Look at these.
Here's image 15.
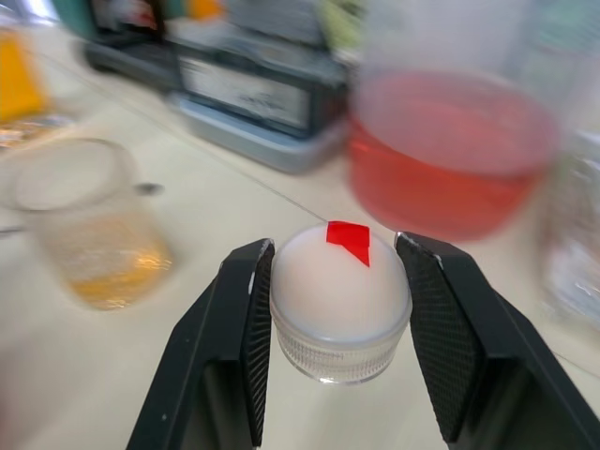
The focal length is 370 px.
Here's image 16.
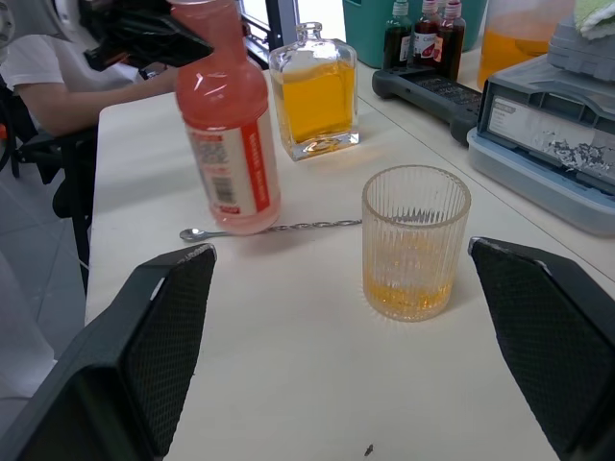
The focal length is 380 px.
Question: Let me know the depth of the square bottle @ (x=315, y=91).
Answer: 0.416 m

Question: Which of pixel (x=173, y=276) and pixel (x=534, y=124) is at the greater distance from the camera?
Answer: pixel (x=534, y=124)

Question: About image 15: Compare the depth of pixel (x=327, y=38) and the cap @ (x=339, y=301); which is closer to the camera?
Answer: the cap @ (x=339, y=301)

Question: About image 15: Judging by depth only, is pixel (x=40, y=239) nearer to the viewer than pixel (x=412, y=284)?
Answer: no

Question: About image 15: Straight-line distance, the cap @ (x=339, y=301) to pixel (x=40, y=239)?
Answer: 0.188 m

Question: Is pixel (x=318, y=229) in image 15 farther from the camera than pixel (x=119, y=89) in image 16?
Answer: no

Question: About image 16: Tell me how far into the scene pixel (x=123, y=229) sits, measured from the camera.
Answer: 0.379 m

